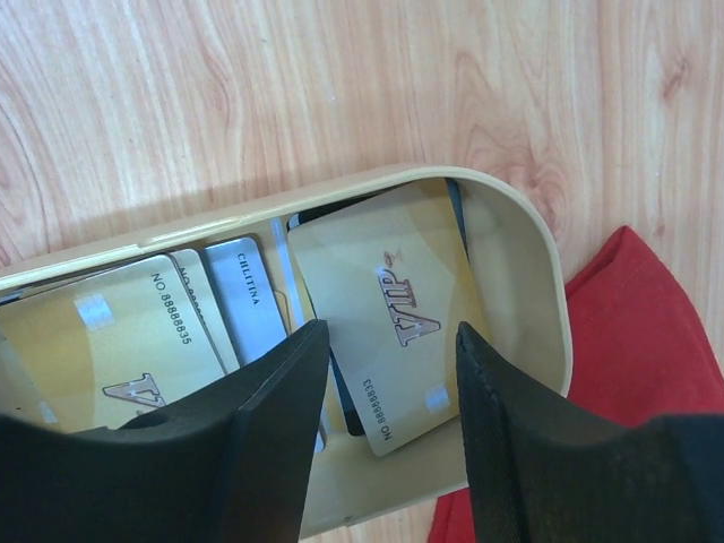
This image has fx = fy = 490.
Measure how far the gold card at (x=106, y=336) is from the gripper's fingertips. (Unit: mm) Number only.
85
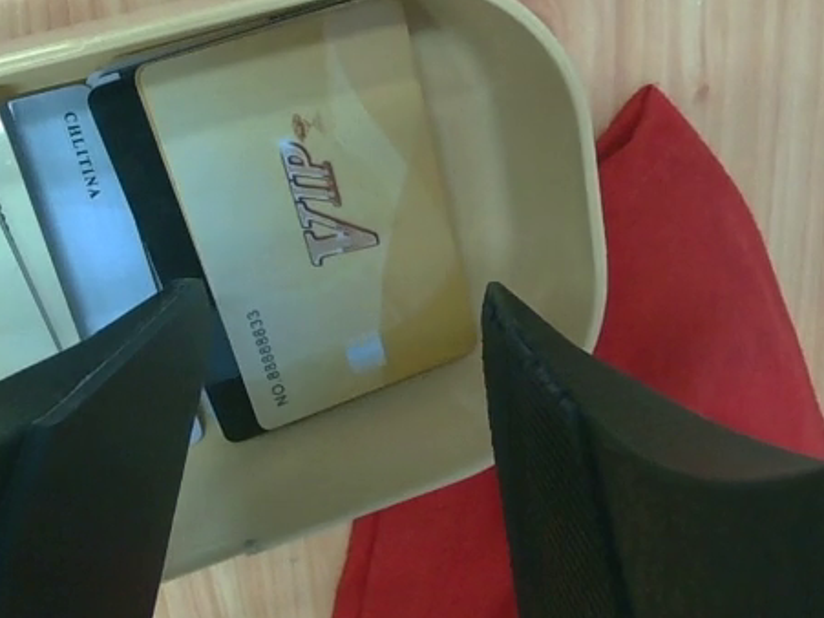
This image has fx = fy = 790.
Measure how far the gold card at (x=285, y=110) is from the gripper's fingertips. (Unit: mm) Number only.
39
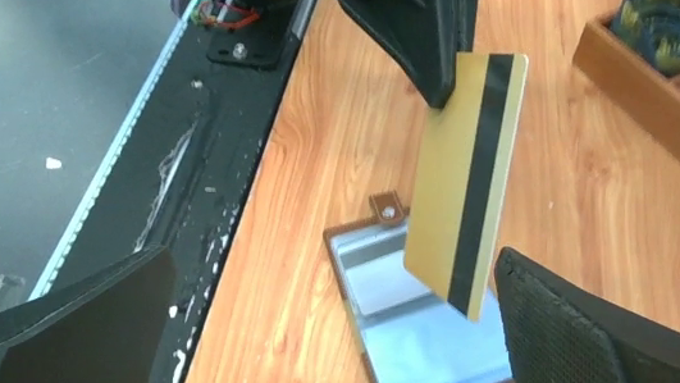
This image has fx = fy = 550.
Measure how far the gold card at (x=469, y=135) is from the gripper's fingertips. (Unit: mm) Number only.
71
